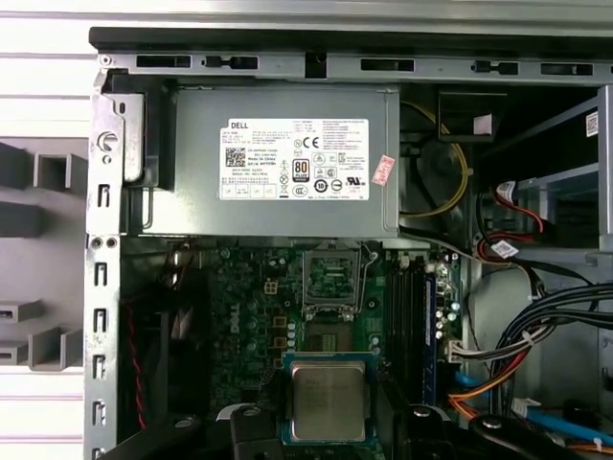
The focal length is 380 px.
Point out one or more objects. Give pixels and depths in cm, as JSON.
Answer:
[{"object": "bare motherboard socket", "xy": [325, 338], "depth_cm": 33.5}, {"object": "cpu", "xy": [327, 400], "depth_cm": 15.1}, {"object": "grey power supply", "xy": [283, 158], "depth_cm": 19.7}]

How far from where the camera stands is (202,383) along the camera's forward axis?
0.277 metres

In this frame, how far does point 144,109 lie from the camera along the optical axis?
0.185 meters

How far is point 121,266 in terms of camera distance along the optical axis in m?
0.183

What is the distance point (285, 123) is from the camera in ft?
0.648

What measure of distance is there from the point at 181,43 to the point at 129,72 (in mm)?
30

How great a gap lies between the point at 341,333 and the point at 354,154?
0.621 ft

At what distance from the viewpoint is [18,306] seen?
323 mm

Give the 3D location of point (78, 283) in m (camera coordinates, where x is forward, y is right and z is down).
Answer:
(0.347, -0.210, 0.044)

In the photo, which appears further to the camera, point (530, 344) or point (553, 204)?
point (553, 204)

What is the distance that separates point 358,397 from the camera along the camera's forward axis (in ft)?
0.494

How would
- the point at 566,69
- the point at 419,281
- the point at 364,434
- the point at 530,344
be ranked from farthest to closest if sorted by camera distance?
the point at 419,281
the point at 530,344
the point at 566,69
the point at 364,434

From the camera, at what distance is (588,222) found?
342 mm

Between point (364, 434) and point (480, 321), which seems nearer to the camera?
point (364, 434)

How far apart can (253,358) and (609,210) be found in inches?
10.88

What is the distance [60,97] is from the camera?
35.7 centimetres

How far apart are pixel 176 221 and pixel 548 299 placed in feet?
0.874

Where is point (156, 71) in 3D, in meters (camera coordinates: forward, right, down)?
(0.187, -0.074, -0.082)
